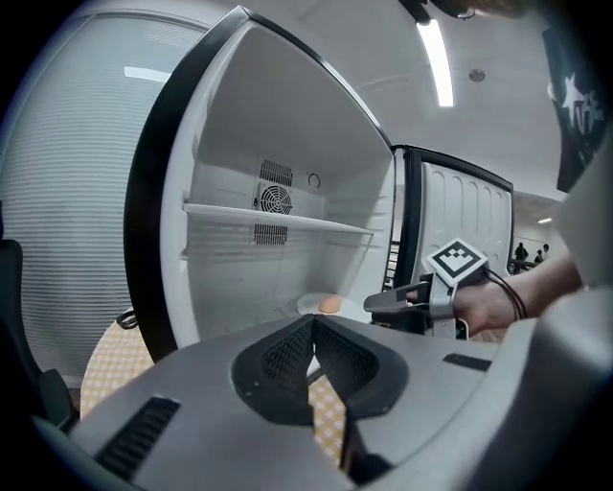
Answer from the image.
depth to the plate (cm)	35
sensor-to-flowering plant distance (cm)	Not found.
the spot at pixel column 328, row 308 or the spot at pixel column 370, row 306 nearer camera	spot at pixel column 370, row 306
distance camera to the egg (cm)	32
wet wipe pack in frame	No.
